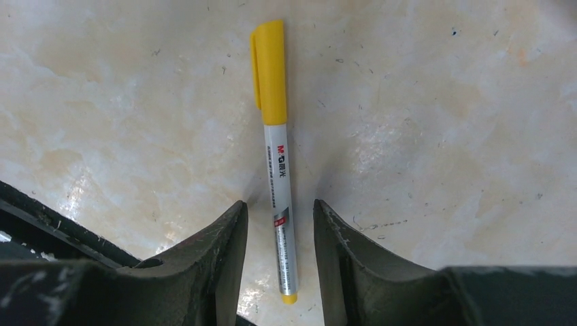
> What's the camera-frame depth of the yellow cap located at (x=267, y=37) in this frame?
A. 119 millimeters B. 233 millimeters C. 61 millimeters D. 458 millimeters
A.
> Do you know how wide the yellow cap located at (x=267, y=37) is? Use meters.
0.015 meters
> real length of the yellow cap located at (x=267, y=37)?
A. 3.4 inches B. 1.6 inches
B.
